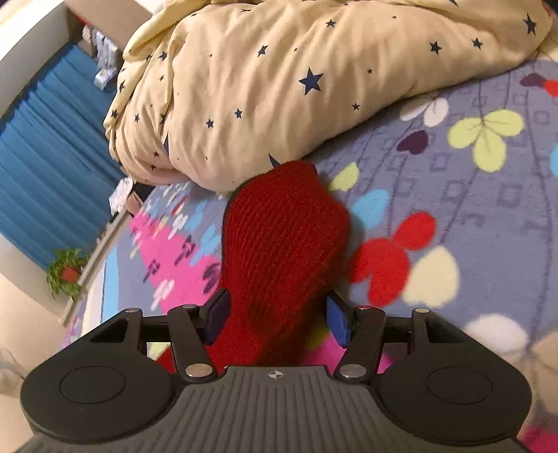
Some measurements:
> distance from camera to the spot at (413, 199)?
16.0 cm.
> distance from camera to the spot at (430, 300)?
11.4 cm.
> distance from camera to the spot at (212, 194)?
49.9 cm.
> distance from camera to the spot at (137, 154)?
38.4 cm.
> distance from camera to the spot at (61, 220)?
176.3 cm.
> distance from camera to the spot at (484, 332)?
8.3 cm.
> How far away from the viewer does the spot at (438, 51) sit?
15.6 cm.
> The spot at (484, 332) to the spot at (137, 154), how far?
48.0 cm.
